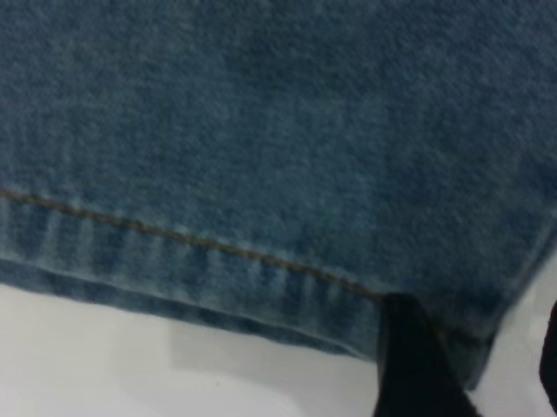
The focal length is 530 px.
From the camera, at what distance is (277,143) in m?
0.12

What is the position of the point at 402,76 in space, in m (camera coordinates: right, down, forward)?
(0.025, -0.030, 0.115)

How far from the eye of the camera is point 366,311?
12.9 centimetres

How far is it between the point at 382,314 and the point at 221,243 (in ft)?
0.14

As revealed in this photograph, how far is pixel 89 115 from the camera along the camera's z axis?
0.387 ft

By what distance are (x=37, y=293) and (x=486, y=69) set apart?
0.12m

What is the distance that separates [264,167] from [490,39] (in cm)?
5.4

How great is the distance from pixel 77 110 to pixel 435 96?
7.8 cm

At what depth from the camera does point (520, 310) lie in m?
0.13

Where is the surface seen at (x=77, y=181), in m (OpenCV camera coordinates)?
(-0.047, -0.008, 0.123)

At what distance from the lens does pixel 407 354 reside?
0.10m

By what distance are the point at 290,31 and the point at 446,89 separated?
36 millimetres

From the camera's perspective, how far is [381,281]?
0.13 m

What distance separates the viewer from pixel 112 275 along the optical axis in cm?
12.9

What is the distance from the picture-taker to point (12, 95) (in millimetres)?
115

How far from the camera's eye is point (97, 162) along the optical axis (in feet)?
0.40

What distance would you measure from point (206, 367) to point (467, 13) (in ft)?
0.34

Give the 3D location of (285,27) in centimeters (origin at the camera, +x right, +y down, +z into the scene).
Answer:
(0.0, -3.9, 11.0)
